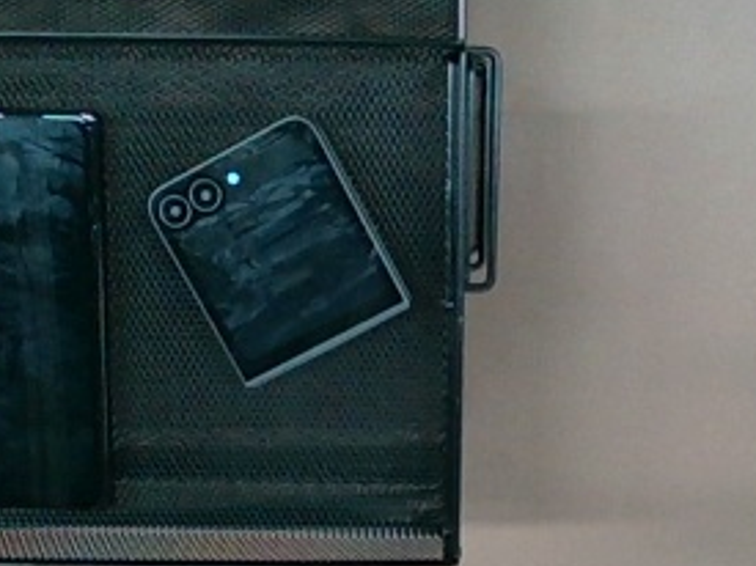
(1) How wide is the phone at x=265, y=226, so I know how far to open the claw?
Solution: 72 millimetres
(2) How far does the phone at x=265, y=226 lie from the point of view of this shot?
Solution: 395 millimetres
